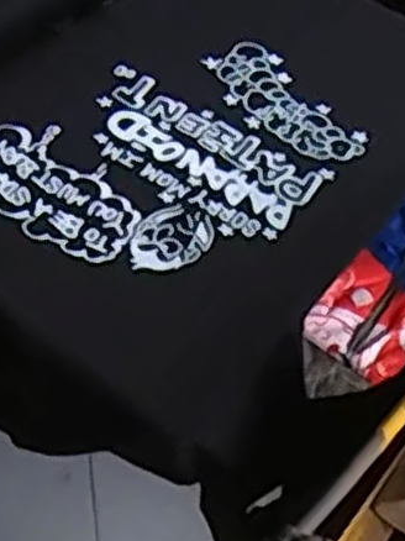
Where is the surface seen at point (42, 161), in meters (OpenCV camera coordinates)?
(-0.147, -0.101, 0.829)

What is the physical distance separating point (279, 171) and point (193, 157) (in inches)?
3.20

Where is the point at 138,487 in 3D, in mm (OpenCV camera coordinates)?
(-110, 371, 1584)

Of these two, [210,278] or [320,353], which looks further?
[320,353]

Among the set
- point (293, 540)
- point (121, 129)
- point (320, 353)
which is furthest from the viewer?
point (320, 353)

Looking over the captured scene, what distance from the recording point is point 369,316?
148.6 centimetres

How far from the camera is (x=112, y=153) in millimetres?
848

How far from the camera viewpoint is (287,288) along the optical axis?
77.7 cm

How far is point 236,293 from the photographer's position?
0.77 meters

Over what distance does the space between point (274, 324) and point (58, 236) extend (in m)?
0.20

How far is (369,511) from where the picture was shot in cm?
58.7

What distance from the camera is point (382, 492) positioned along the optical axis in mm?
595

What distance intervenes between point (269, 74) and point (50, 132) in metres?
0.25

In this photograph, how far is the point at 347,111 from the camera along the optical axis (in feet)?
3.02

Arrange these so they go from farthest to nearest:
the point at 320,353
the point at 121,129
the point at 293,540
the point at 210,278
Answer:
the point at 320,353 > the point at 121,129 > the point at 210,278 > the point at 293,540

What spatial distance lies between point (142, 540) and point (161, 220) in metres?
0.90

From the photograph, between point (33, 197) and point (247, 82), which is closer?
point (33, 197)

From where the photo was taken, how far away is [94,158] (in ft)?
2.76

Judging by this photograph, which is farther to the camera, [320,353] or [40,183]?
[320,353]

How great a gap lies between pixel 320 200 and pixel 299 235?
0.05 metres

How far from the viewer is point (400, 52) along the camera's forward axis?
0.94m

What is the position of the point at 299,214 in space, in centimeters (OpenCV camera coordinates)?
(8.6, -5.0, 82.2)

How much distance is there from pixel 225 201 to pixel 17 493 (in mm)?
973
